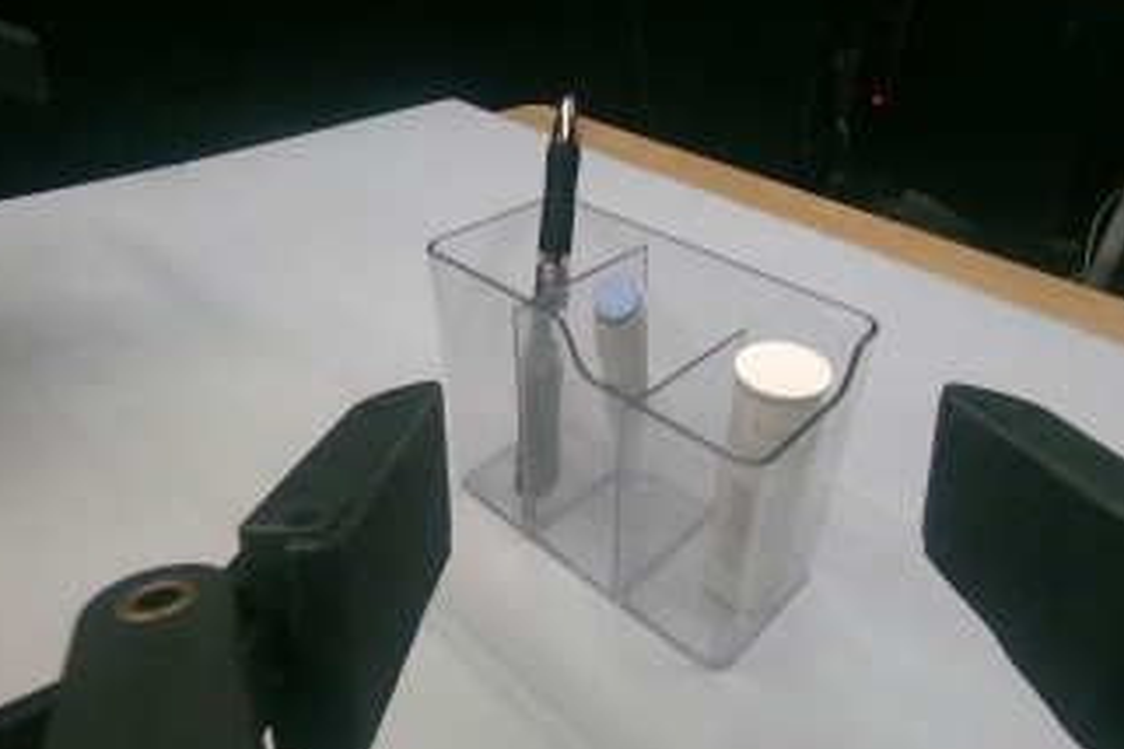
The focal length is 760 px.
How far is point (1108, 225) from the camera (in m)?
1.617
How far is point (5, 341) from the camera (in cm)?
36.8
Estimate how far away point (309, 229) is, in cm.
48.2
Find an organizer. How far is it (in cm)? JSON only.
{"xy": [681, 516], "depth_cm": 20.8}
